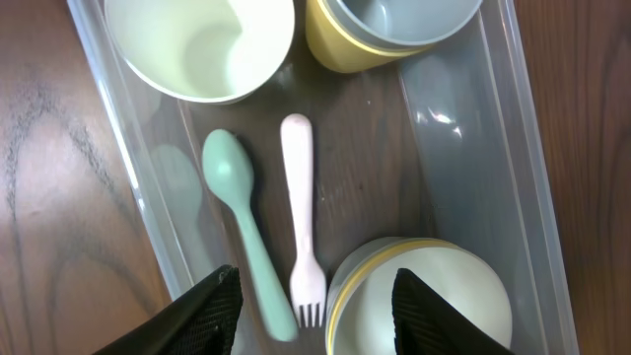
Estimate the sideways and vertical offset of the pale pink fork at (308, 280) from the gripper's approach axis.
left by 0.004 m, down by 0.096 m
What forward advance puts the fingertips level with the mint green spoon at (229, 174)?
0.110 m
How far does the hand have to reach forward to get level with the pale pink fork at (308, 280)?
0.110 m
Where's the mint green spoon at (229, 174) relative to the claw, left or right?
left
